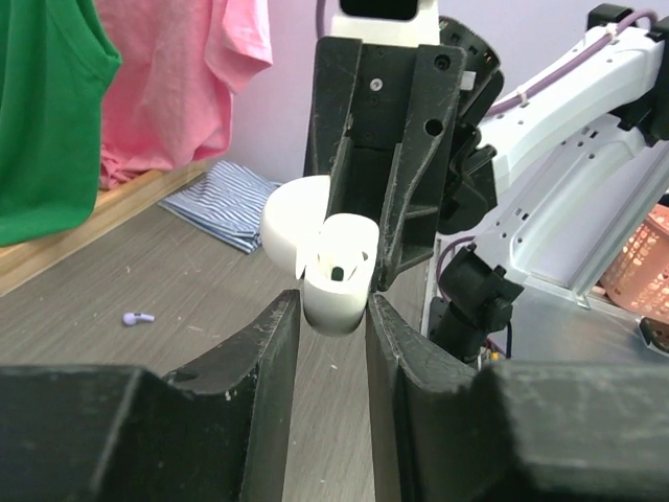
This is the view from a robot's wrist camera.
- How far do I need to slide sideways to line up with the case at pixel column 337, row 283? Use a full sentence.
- The off-center distance of the case at pixel column 337, row 283 from the gripper centerline is 0.003 metres right.
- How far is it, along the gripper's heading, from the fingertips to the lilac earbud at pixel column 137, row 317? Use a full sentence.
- The axial distance from the jaws to the lilac earbud at pixel column 137, row 317 is 0.154 metres.
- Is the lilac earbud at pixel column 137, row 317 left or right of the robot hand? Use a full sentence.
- In this image, the lilac earbud at pixel column 137, row 317 sits on the gripper's left.
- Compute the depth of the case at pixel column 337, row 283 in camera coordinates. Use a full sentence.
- Seen from the camera, the case at pixel column 337, row 283 lies at a depth of 0.122 metres.
